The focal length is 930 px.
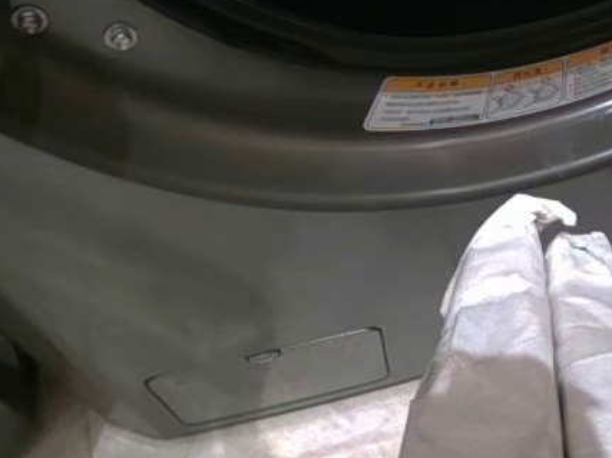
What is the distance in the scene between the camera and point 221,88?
0.456 meters

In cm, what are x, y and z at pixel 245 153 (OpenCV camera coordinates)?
(-2.9, -3.6, 47.8)

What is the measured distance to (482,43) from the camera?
0.483 meters

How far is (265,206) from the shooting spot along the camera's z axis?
1.606 feet

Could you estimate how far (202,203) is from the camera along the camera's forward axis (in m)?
0.480

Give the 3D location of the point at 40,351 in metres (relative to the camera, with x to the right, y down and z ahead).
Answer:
(-0.166, 0.079, 0.625)

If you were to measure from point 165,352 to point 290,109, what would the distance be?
0.718ft

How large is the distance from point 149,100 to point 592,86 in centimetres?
23.7

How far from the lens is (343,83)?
18.79 inches

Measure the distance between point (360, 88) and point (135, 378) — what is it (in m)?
0.282

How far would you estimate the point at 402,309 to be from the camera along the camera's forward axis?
63.7 centimetres

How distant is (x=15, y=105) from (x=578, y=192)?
0.316 metres

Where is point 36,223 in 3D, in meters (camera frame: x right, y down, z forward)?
(-0.125, -0.001, 0.467)

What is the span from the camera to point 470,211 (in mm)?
538

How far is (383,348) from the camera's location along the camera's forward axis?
687mm

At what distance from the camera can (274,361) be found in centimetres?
66.4

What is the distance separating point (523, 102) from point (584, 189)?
77 millimetres
